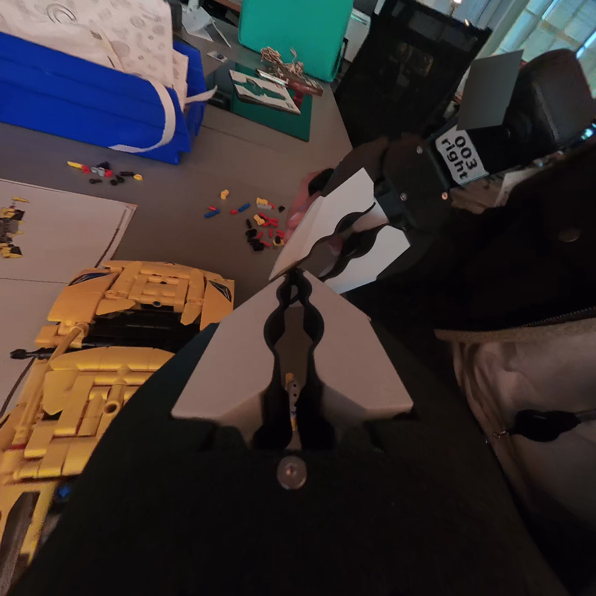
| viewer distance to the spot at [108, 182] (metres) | 0.320 |
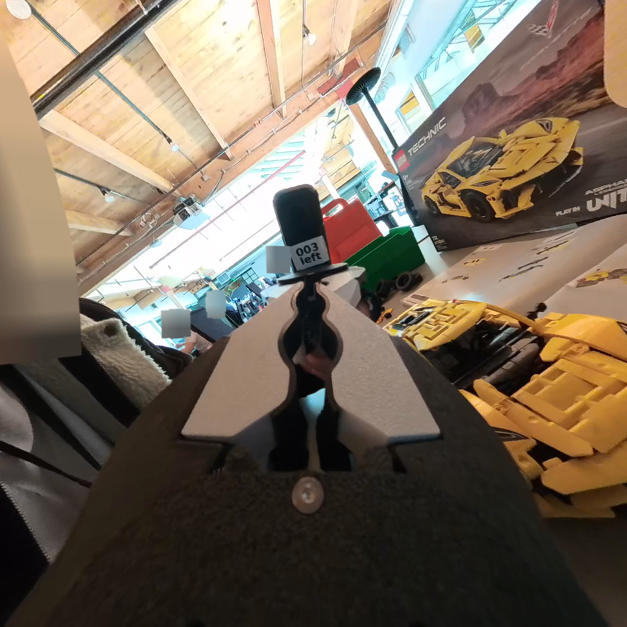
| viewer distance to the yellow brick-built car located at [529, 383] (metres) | 0.166 |
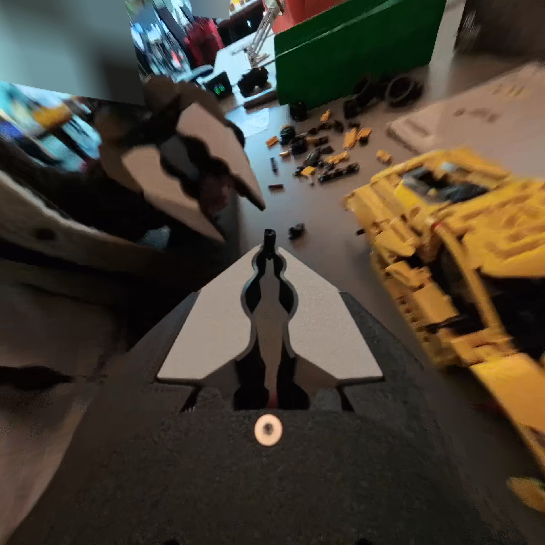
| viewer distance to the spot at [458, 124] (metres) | 0.292 |
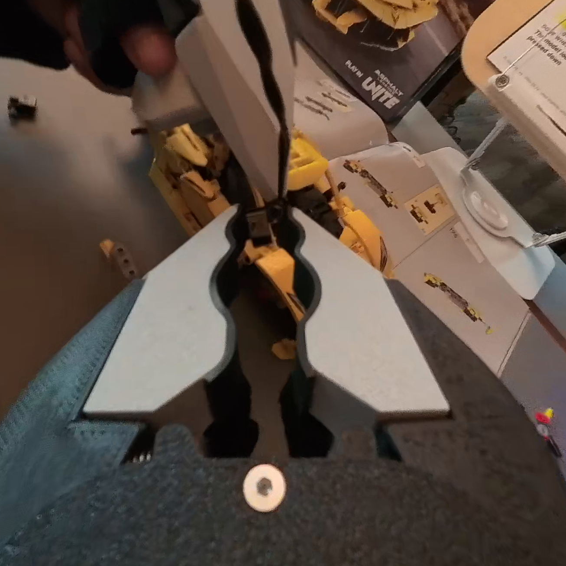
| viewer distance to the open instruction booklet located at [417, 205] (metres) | 0.394 |
